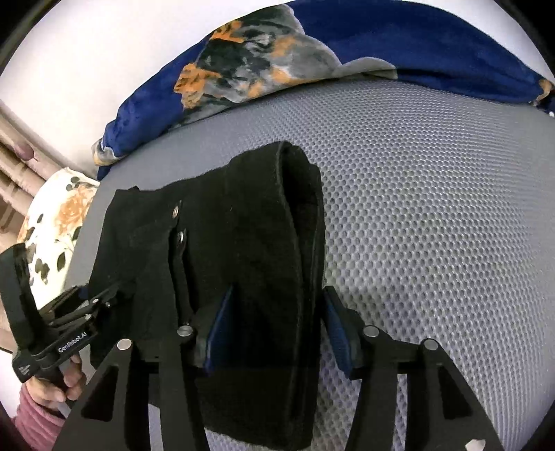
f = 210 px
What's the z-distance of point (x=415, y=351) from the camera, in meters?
0.064m

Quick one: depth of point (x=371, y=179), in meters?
0.150m

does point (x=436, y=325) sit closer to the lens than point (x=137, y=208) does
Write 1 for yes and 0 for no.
1

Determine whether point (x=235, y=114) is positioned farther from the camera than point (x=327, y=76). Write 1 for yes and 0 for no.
1

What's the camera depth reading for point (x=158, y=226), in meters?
0.164m

